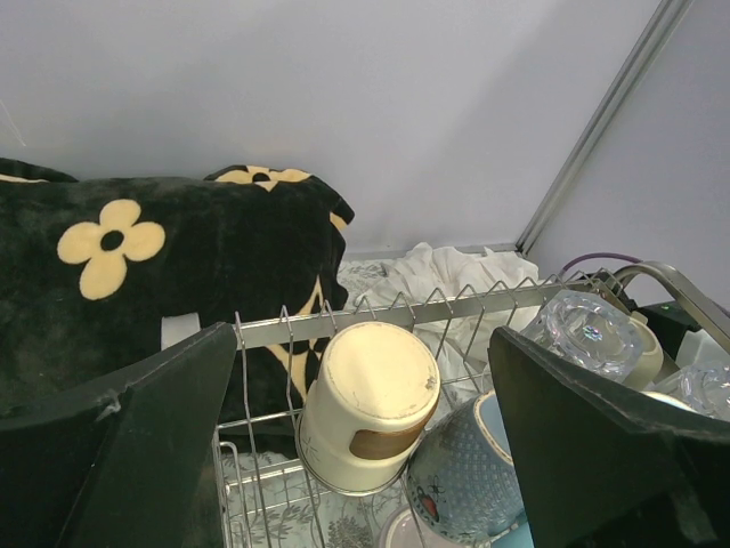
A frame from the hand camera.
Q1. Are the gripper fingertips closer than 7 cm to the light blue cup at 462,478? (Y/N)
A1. N

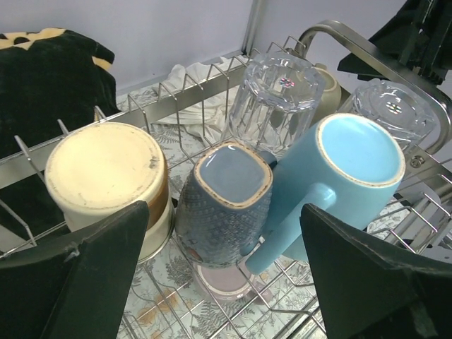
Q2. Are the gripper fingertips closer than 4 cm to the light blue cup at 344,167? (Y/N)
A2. N

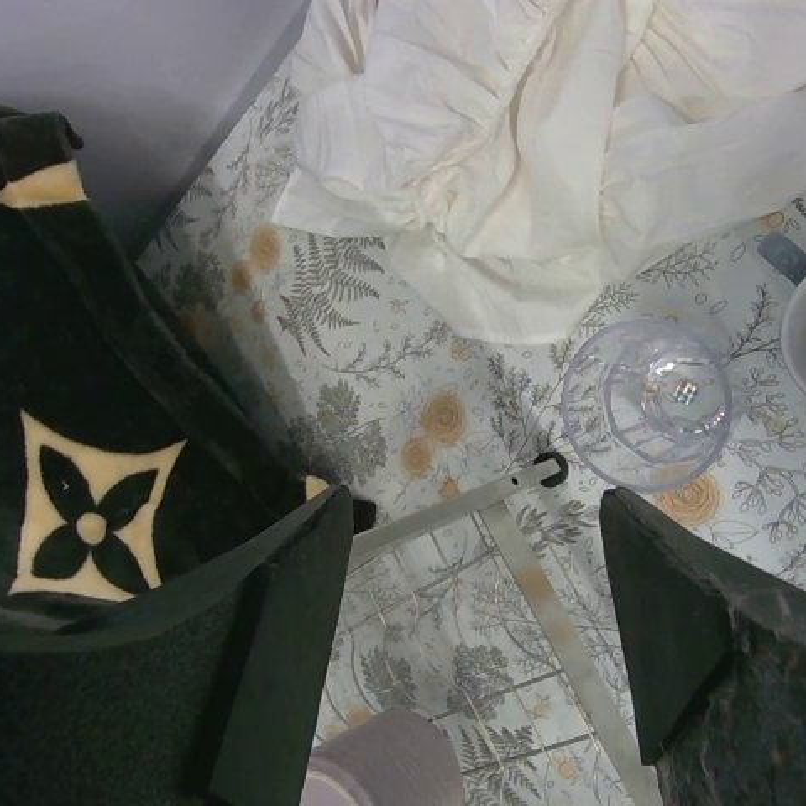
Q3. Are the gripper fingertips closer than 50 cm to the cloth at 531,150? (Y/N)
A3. Y

